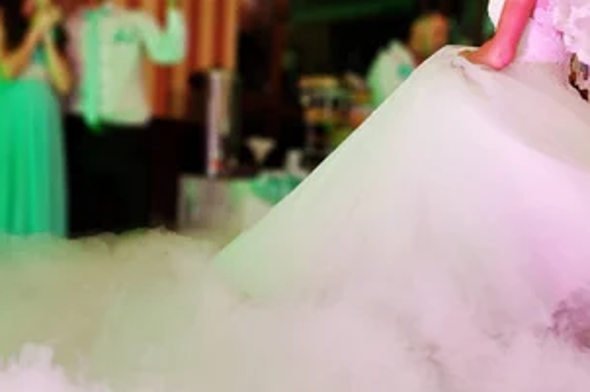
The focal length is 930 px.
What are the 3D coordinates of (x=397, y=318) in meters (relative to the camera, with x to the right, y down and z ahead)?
(0.24, 0.29, 2.22)

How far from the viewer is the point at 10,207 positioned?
4.26 metres

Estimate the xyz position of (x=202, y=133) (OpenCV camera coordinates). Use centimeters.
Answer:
(-52, -36, 537)

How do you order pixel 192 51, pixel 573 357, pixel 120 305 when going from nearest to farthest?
1. pixel 573 357
2. pixel 120 305
3. pixel 192 51

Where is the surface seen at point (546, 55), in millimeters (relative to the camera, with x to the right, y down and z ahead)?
(647, -363, 2338)

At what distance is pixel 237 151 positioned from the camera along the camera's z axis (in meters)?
5.32

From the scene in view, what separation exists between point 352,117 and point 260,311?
340cm

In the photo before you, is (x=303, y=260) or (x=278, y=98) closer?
(x=303, y=260)

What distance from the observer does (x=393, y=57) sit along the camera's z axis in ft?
19.2

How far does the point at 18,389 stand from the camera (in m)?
2.13

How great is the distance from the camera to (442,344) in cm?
217

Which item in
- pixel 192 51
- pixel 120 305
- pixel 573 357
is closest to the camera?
pixel 573 357

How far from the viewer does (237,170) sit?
520 cm

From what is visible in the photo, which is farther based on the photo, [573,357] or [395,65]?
[395,65]

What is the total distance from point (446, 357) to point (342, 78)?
419cm

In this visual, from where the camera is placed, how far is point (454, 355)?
84.9 inches

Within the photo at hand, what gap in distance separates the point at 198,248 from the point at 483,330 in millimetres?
1278

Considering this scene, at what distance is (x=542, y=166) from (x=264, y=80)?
4167 millimetres

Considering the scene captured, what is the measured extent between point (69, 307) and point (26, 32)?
1.77 metres

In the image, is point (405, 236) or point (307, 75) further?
point (307, 75)

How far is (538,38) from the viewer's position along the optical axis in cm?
234

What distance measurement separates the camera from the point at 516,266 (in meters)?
2.16

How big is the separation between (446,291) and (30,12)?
2.76 m
